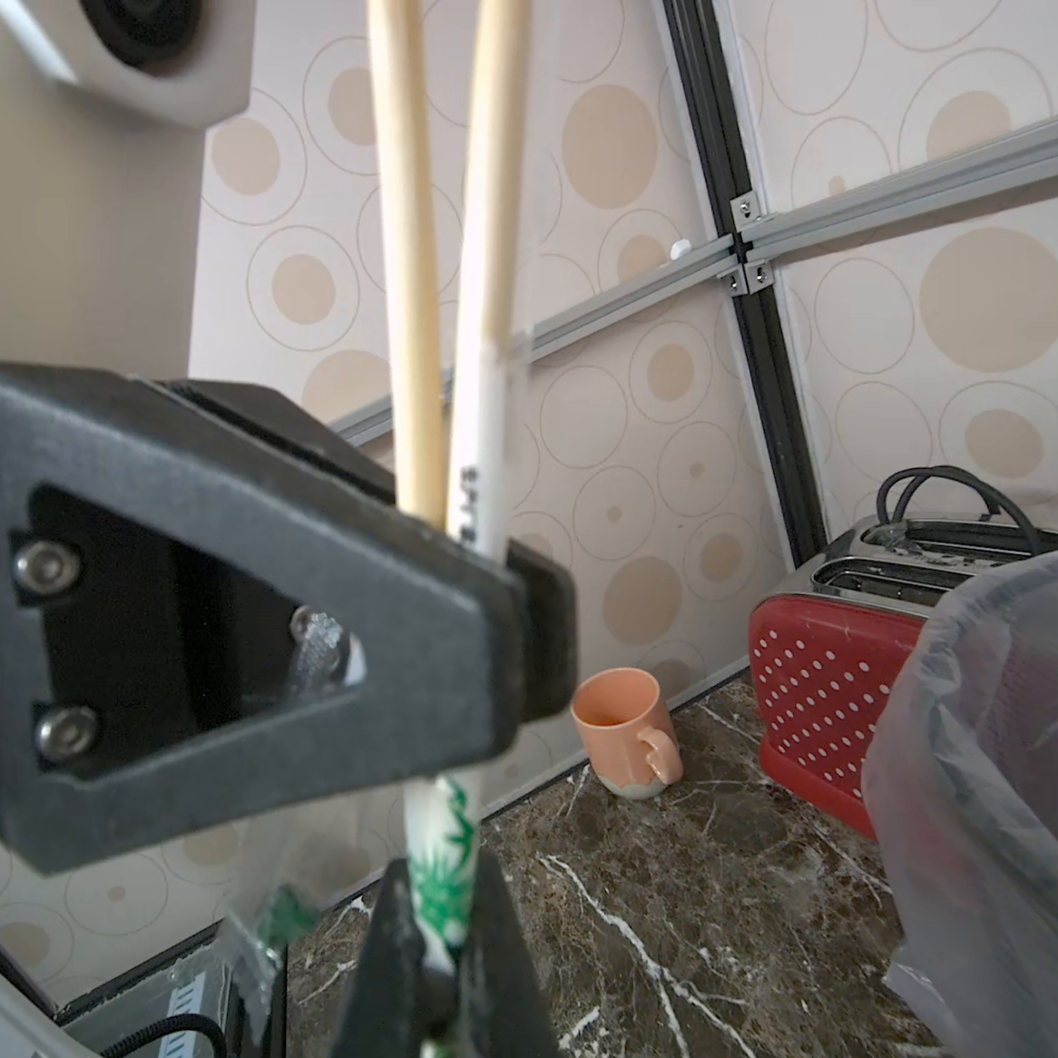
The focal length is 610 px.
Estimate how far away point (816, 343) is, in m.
0.632
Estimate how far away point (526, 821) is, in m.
0.647
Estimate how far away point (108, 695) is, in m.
0.086
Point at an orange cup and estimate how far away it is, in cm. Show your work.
Pixel: (623, 728)
Opposite edges: (586, 748), (670, 719)
Apparent size = √((670 − 586)² + (748 − 719)²) = 89 px
Real size ≈ 8.4 cm
Depth = focal length × real size ÷ apparent size = 610 × 8.4 ÷ 89 = 57.6 cm
